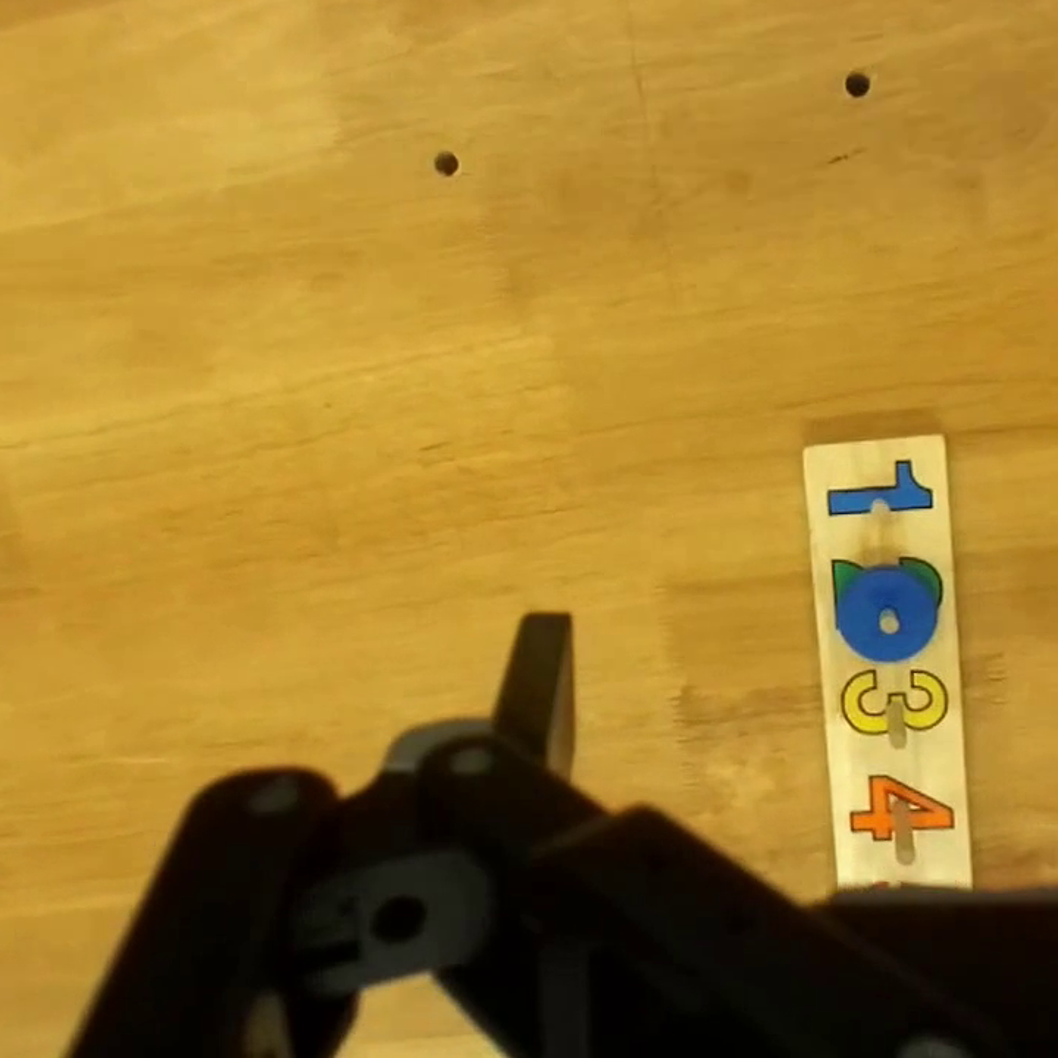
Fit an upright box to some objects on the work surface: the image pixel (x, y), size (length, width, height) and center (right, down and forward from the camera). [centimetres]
- wooden number peg board: [882, 551]; [18.3, 5.4, 1.5]; [14.2, 5.7, 41.2] cm

